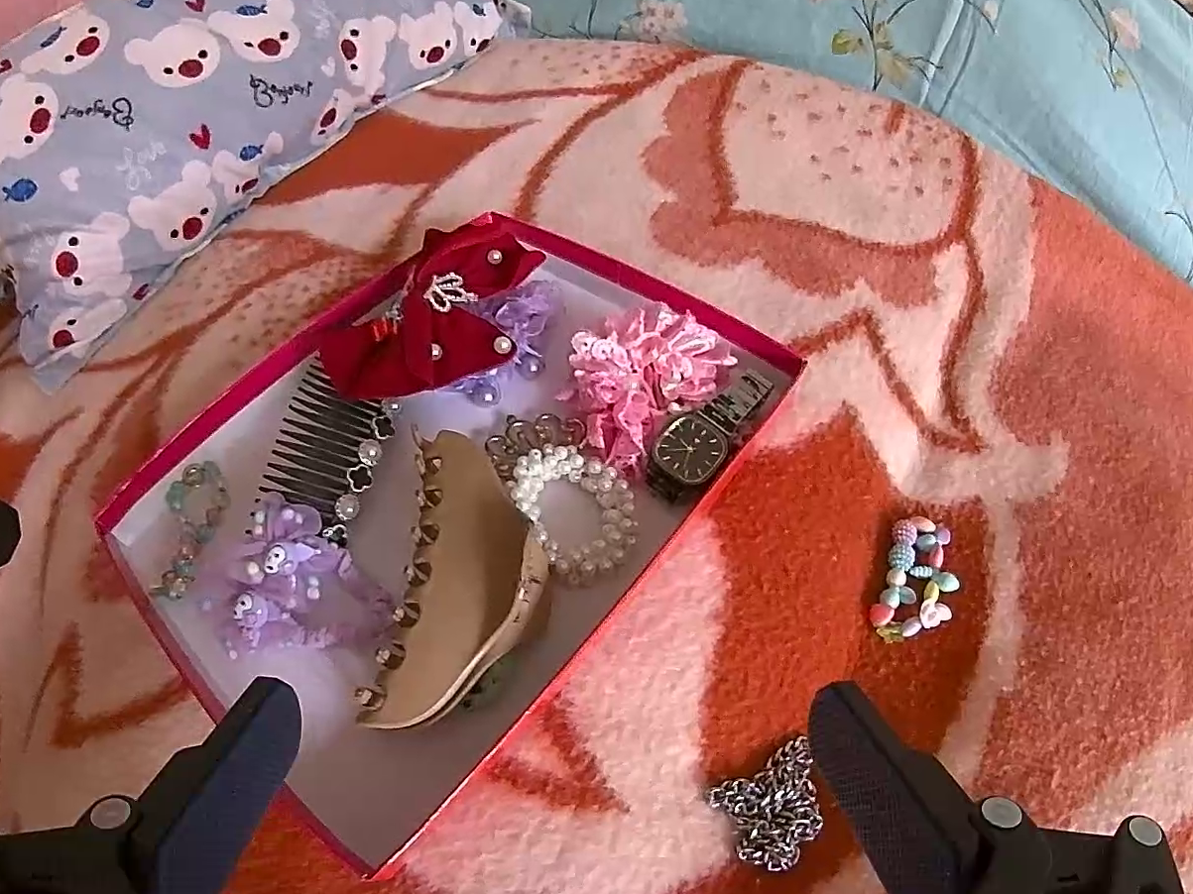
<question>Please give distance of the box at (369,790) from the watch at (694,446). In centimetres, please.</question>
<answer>The 3D distance between the box at (369,790) and the watch at (694,446) comes to 18.4 centimetres.</answer>
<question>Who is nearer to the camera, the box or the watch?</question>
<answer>Between the box and the watch, the one that comes first in depth is the box.</answer>
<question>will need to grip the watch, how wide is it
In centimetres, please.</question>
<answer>The breadth of the watch is about 2.8 centimetres.</answer>
